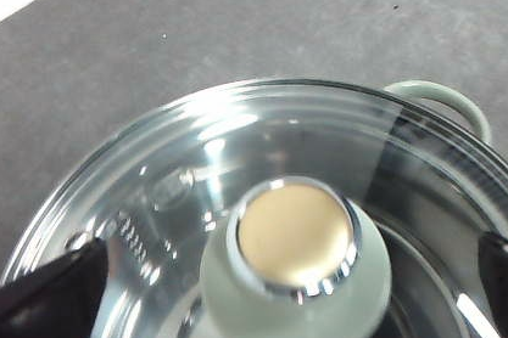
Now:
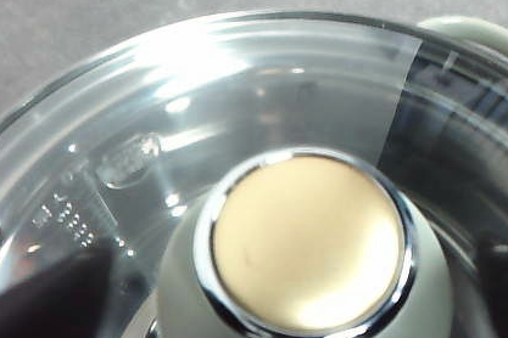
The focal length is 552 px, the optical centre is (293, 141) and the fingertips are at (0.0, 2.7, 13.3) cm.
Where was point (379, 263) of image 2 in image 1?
[337, 247]
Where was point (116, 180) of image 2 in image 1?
[161, 203]
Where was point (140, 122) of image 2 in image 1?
[183, 159]
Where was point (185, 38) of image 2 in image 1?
[215, 98]
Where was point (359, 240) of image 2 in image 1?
[326, 234]
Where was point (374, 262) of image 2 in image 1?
[334, 246]
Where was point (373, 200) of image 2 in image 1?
[335, 211]
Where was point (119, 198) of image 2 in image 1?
[166, 214]
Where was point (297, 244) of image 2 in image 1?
[289, 235]
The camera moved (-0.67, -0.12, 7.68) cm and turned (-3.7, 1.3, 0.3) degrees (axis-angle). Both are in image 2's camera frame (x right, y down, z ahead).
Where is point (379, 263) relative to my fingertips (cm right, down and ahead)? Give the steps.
Same point in image 1: (337, 247)
Lens distortion: small
Without the rotation = (337, 247) rotated by (3.7, -1.3, -0.3) degrees = (324, 210)
Disparity in x = 324 - 379 = -55 px
Pixels from centre = 324 - 293 = 31 px
Depth = (focal length * move right - pixels from centre * move ahead) / disparity = (552 * (-0.67) - 31 * 7.68) / (-55) = (-369.84 - 238.08) / (-55) = -607.92 / (-55) = 11.1 cm
Right of the camera = (x - centre x) * depth / focal length = (379 - 293) * 11.1 / 552 = 1.7 cm
Down from the camera = (y - centre y) * depth / focal length = (263 - 141) * 11.1 / 552 = 2.5 cm
From the fingertips = (right, down, depth) - fingertips = (1.7, 2.5, 11.1) - (0.0, 2.7, 13.3) = (1.7, -0.2, -2.2) cm
Is that point where the fingertips would close? yes
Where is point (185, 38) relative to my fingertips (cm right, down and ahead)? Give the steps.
Same point in image 1: (215, 98)
Lens distortion: small
Without the rotation = (215, 98) rotated by (3.7, -1.3, -0.3) degrees = (201, 62)
Disparity in y = 62 - 38 = 24 px
Pixels from centre = 62 - 141 = -79 px
Depth = (focal length * move down - pixels from centre * move ahead) / disparity = (552 * (-0.12) - (-79) * 7.68) / 24 = (-66.24 - (-606.72)) / 24 = 540.48 / 24 = 22.5 cm
Right of the camera = (x - centre x) * depth / focal length = (185 - 293) * 22.5 / 552 = -4.4 cm
Down from the camera = (y - centre y) * depth / focal length = (38 - 141) * 22.5 / 552 = -4.2 cm
From the fingertips = (right, down, depth) - fingertips = (-4.4, -4.2, 22.5) - (0.0, 2.7, 13.3) = (-4.4, -6.9, 9.2) cm
Is that point where the fingertips would close? no
